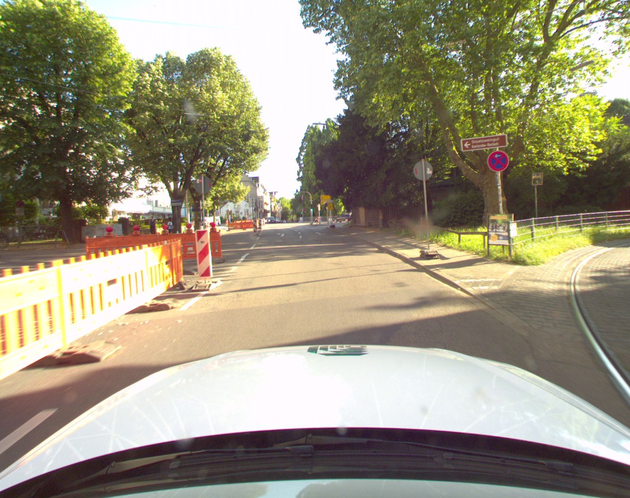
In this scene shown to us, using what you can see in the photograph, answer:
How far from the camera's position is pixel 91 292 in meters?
5.01

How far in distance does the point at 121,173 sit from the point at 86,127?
7.87 m

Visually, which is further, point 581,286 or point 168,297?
point 168,297

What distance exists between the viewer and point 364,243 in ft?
59.1

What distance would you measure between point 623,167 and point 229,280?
26631 millimetres

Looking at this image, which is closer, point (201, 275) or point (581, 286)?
point (581, 286)

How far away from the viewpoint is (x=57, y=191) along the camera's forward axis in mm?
20715

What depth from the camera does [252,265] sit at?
1143cm

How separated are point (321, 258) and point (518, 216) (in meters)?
17.4

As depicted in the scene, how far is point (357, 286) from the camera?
7115 millimetres

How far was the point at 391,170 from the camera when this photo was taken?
30.3 meters

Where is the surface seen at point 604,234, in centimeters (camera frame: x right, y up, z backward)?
(1203, 59, -1441)

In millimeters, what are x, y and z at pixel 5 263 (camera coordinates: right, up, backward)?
(-12620, -494, -15632)

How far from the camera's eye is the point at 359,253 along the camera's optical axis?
13581mm

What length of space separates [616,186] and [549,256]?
18.4 metres

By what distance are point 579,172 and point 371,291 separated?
2114cm

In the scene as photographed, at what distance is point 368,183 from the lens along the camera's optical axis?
92.9ft

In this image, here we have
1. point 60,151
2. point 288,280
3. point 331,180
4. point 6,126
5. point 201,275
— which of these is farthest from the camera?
point 331,180

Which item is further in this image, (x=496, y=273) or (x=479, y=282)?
(x=496, y=273)

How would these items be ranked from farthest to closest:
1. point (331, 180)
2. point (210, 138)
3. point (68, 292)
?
point (331, 180), point (210, 138), point (68, 292)

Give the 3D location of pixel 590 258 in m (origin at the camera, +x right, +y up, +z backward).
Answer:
(7.35, -0.26, -9.33)

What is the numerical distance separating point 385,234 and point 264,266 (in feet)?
39.4

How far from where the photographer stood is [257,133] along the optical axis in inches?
1212
